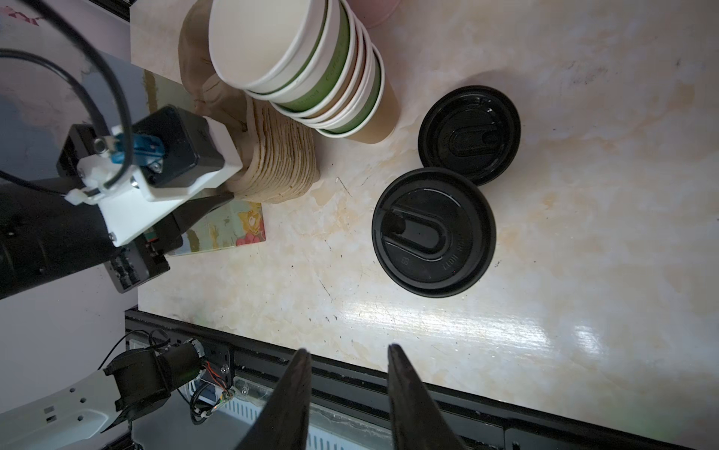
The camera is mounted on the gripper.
Please determine how far apart the spot at pixel (506, 72) and the spot at pixel (566, 284) are. (in inches) Just the number.
8.0
The spot at pixel (499, 426) from the spot at pixel (433, 329), distance, in inches? Just the number.
4.1
From where this photo was taken, how far away is the spot at pixel (506, 72), in inches? Just the number.
10.2
